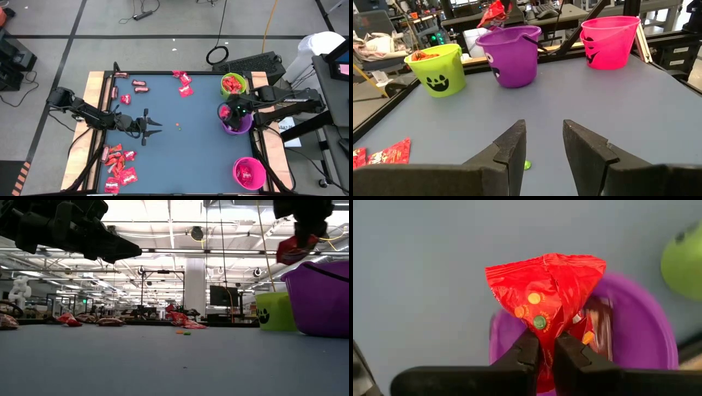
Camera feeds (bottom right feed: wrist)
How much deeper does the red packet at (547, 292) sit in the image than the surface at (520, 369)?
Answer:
57mm
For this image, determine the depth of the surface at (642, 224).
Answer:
265mm
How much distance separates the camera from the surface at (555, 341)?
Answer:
83mm
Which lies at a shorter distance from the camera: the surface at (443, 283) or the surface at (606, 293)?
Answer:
the surface at (606, 293)
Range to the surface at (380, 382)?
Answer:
340mm
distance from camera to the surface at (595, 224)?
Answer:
274mm
